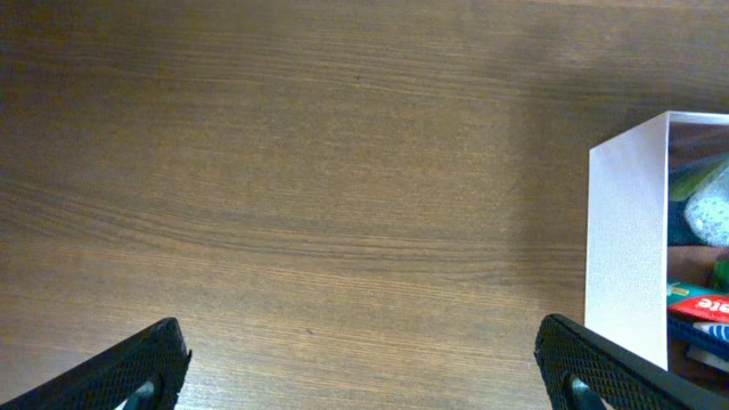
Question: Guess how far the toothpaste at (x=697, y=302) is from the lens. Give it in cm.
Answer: ~28.6 centimetres

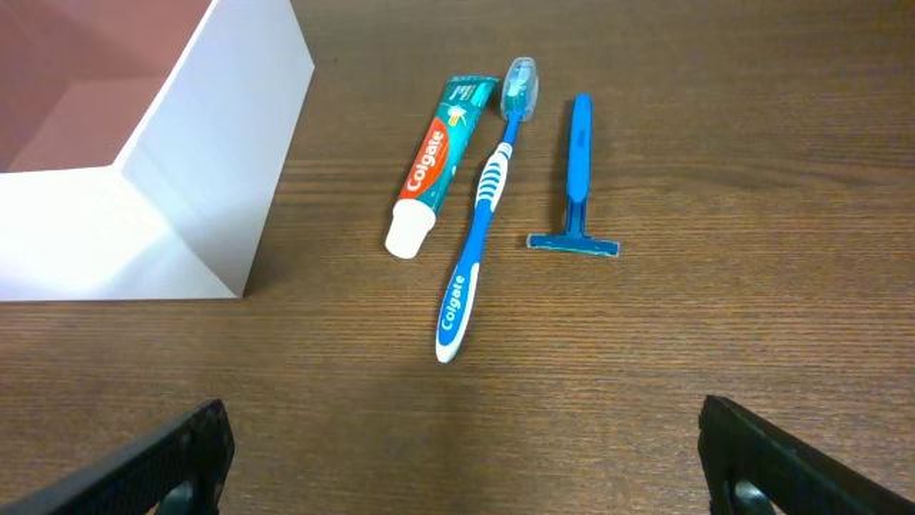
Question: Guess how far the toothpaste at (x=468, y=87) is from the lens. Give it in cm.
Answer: ~29.0 centimetres

